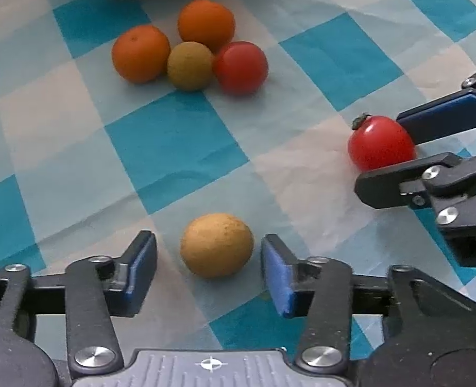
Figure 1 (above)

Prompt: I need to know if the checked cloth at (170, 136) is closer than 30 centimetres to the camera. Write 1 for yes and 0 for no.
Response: 1

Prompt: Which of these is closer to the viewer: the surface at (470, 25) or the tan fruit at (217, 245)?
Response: tan fruit at (217, 245)

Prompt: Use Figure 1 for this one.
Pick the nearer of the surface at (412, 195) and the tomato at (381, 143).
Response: surface at (412, 195)

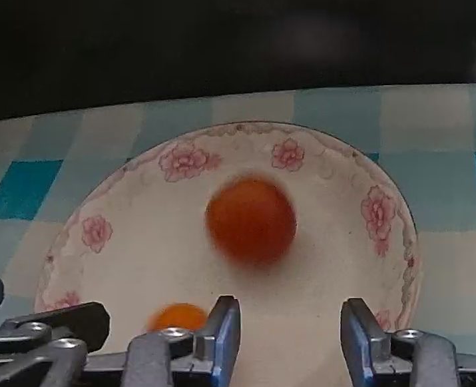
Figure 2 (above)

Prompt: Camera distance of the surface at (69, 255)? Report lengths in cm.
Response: 25

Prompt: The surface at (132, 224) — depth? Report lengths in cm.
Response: 27

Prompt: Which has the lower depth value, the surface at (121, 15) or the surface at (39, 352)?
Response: surface at (39, 352)

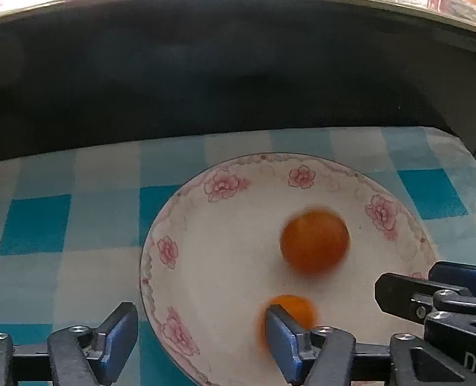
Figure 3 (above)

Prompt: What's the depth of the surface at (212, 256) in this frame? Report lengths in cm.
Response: 24

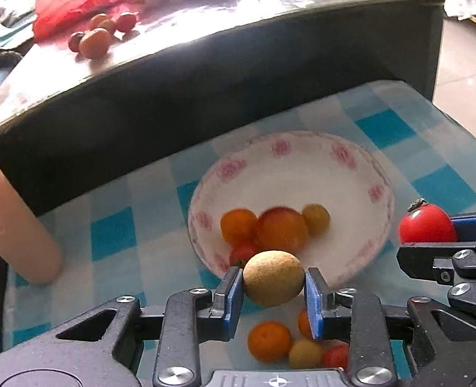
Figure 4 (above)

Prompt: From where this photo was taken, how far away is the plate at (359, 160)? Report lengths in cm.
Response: 31

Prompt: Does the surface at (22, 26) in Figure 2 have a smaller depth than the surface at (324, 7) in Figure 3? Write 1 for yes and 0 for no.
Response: 0

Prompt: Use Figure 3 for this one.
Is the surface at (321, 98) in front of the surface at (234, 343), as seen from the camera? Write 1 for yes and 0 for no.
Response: 0

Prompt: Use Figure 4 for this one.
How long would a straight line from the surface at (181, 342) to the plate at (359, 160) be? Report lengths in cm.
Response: 28

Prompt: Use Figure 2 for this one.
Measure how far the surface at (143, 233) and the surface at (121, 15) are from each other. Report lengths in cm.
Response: 14

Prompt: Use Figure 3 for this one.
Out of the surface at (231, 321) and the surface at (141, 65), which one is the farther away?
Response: surface at (141, 65)

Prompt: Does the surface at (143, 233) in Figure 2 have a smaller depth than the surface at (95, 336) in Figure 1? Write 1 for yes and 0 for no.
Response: 0

